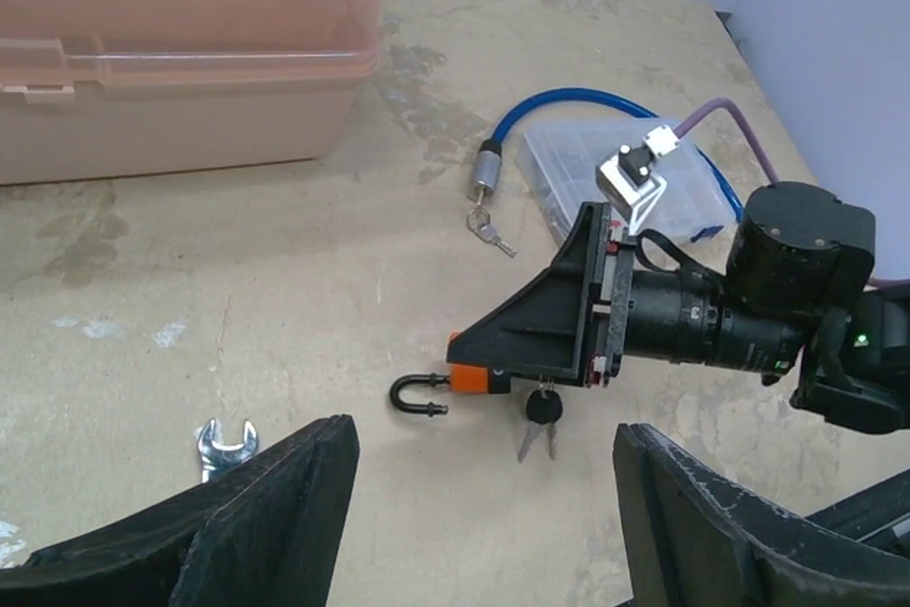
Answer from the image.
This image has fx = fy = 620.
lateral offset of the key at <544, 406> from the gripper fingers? Right by 2.9 centimetres
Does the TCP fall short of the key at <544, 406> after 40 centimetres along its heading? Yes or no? No
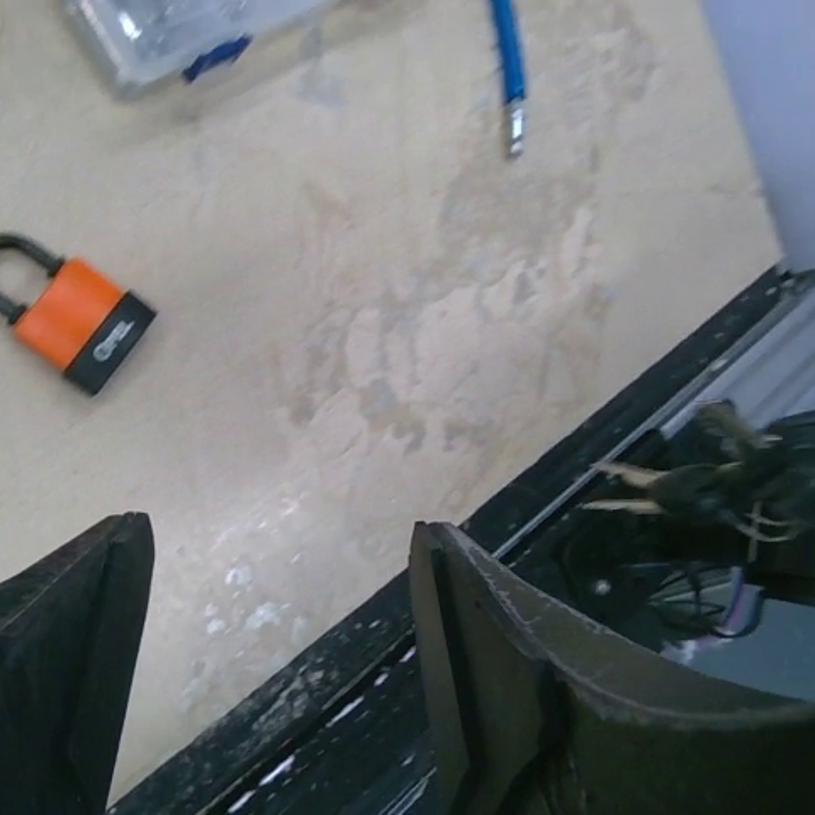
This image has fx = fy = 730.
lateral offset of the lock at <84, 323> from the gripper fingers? Left by 8.7 centimetres
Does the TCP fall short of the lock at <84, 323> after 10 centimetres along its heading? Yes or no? Yes
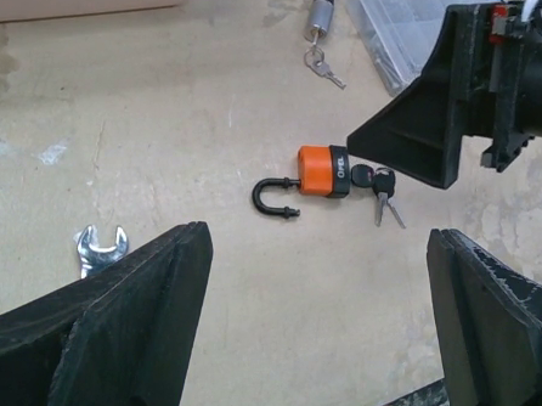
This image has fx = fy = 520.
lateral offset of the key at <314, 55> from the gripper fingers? Left by 2.3 centimetres
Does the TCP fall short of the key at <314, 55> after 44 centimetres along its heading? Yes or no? No
